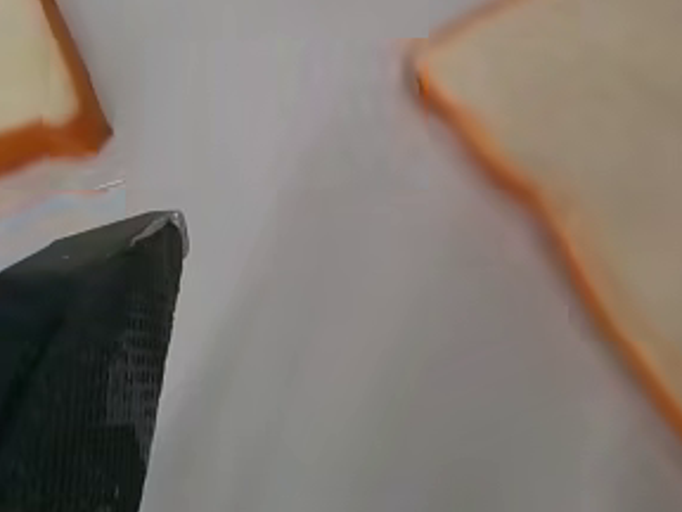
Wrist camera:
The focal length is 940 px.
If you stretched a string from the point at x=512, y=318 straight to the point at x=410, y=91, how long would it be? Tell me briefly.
2.1 inches or so.

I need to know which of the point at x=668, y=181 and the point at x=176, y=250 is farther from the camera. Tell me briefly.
The point at x=668, y=181 is deeper.

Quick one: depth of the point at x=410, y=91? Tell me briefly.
Roughly 7.4 inches.

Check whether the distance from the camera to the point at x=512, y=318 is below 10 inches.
yes

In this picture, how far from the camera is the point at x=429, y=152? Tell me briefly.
It's 7.2 inches away.

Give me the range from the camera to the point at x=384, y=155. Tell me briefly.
Maybe 7.3 inches.

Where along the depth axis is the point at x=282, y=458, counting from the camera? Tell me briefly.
It's roughly 6.5 inches from the lens.

